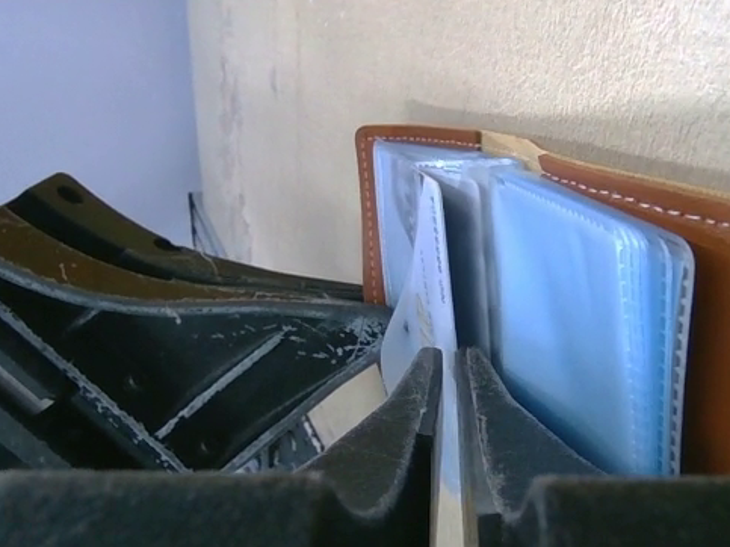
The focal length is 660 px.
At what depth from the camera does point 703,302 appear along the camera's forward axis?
8.7cm

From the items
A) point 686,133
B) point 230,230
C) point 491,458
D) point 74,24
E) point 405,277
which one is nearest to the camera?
point 491,458

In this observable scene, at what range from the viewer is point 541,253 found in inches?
4.46

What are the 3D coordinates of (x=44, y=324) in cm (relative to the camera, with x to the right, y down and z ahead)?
(-8.7, 1.4, 19.3)

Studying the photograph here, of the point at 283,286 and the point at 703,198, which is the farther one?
the point at 283,286

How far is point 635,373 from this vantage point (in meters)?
0.09

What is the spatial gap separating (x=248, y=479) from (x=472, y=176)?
109mm

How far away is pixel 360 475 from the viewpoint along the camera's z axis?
0.08 metres

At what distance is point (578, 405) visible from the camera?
108 mm

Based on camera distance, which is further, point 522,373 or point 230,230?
point 230,230

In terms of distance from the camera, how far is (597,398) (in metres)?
0.10

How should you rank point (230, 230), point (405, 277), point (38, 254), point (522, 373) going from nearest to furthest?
point (522, 373)
point (405, 277)
point (38, 254)
point (230, 230)

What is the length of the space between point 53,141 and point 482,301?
0.66 metres

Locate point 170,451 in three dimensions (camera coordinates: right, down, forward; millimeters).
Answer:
(-56, 52, 201)

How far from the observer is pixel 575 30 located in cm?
12.5

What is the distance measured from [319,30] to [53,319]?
15.4 cm

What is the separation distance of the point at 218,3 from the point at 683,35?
0.45 metres

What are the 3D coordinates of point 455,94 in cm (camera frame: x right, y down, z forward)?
(2.4, -4.7, 17.3)

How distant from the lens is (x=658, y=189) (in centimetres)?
9.4

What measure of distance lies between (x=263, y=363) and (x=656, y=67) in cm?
13.5

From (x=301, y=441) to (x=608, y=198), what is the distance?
0.32 meters

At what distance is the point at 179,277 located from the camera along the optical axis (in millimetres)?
209
